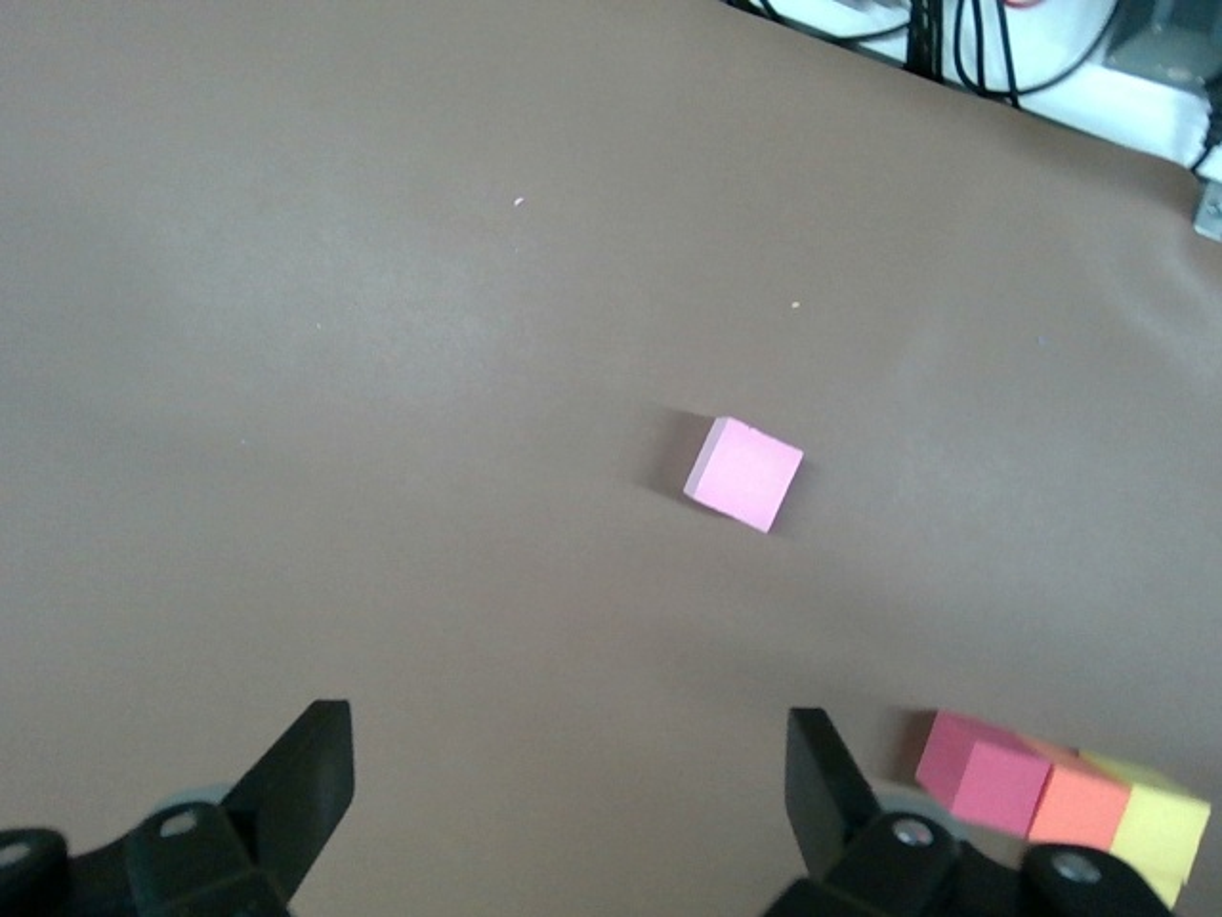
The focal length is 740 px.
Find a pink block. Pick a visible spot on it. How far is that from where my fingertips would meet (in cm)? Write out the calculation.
Where the fingertips would meet: pixel (570, 746), depth ≈ 16.4 cm
Pink block: pixel (745, 469), depth ≈ 52.0 cm
Ahead = object depth - fingertip depth = 52.0 - 16.4 = 35.6 cm
Right of the fingertips ≈ 10.0 cm
Down from the fingertips ≈ -6.1 cm
Distance = sqrt(ahead^2 + right^2 + down^2) = sqrt(35.6^2 + 10.0^2 + (-6.1)^2) = 37.5 cm
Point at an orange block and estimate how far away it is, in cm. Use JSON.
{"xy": [1079, 810], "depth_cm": 53.6}
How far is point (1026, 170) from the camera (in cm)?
57.2
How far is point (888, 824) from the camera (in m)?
0.11
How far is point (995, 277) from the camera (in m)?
0.58
